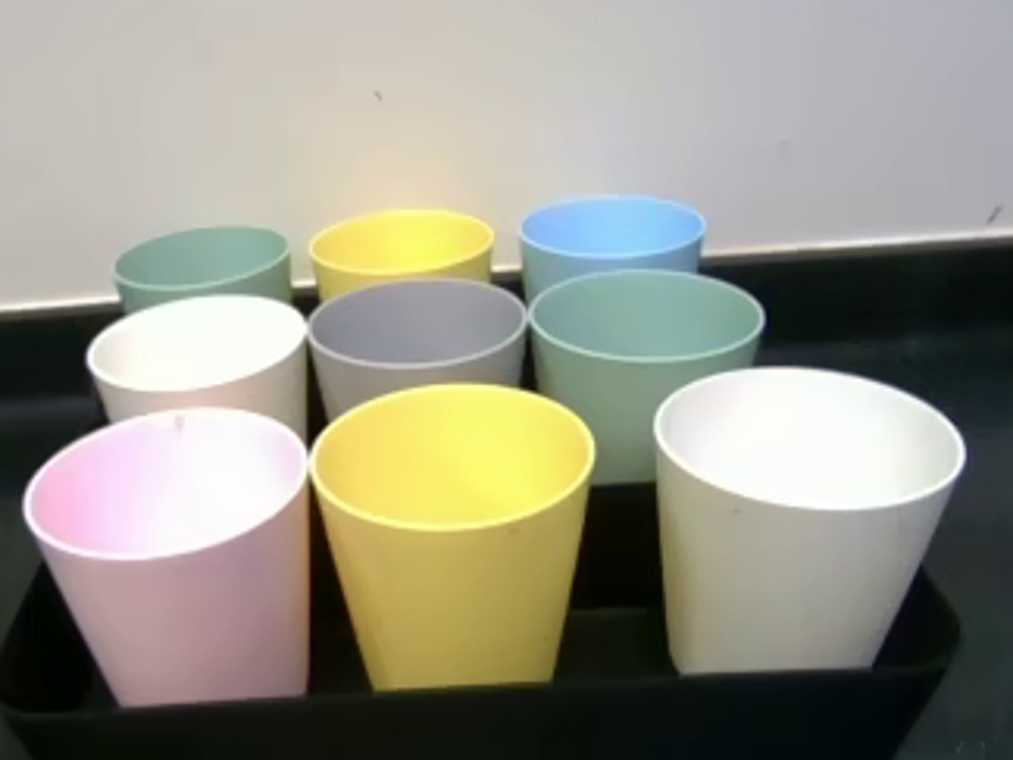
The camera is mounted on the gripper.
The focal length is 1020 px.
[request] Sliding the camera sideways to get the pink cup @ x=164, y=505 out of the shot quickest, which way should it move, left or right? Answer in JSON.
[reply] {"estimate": "right"}
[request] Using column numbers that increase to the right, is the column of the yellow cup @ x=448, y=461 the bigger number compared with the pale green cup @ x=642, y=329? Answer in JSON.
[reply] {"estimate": "no"}
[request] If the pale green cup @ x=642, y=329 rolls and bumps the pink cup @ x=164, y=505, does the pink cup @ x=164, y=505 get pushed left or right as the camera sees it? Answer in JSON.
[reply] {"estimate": "left"}
